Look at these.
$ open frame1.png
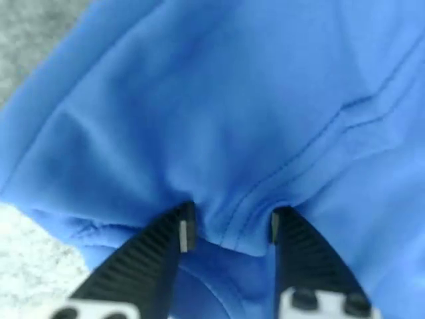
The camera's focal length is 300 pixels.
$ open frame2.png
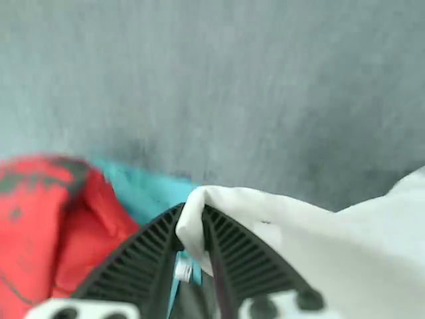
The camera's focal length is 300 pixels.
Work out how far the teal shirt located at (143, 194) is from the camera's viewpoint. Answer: That's 28.2cm.
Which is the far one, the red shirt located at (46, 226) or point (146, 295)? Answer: Farther: the red shirt located at (46, 226)
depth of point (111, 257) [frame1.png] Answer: Its depth is about 9.5cm.
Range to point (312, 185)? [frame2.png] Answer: Somewhere near 28.2cm.
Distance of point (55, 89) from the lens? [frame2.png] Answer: Looks like 35.9cm.
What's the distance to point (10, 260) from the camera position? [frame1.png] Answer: I'd say 12.8cm.
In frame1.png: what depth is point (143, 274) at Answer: It's roughly 8.9cm from the lens.
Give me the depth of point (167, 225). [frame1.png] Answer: Depth: 10.7cm.
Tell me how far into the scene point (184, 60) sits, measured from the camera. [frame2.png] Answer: 33.5cm or so.
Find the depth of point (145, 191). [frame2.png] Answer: That's 28.7cm.
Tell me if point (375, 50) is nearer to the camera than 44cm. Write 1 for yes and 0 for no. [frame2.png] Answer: 1
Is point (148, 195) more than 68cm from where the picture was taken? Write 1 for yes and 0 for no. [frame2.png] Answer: 0
